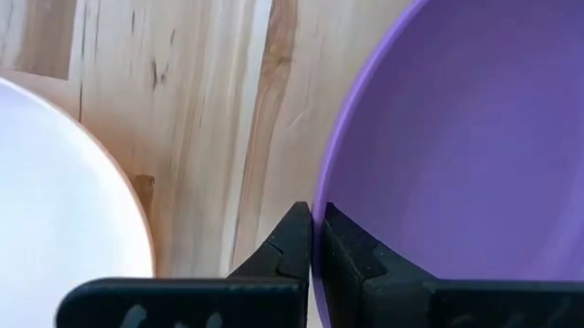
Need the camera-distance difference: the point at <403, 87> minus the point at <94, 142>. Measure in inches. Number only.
-1

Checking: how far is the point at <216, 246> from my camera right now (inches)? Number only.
7

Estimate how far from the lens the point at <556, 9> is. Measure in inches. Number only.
5

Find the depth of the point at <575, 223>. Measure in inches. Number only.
6

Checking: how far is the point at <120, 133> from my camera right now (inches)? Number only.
6

